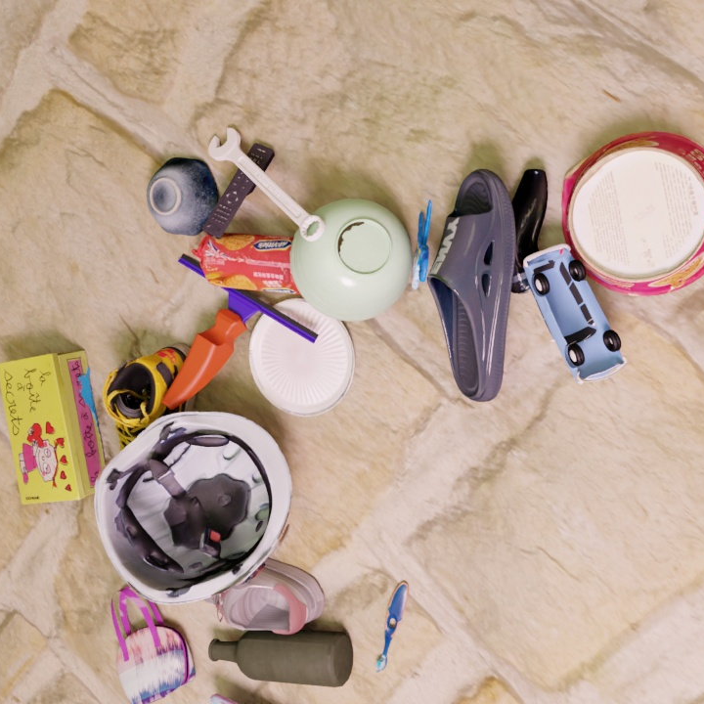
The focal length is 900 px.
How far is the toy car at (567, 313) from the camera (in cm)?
96.1
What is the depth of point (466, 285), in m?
0.979
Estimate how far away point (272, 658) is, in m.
1.200
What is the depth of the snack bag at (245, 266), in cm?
115.7
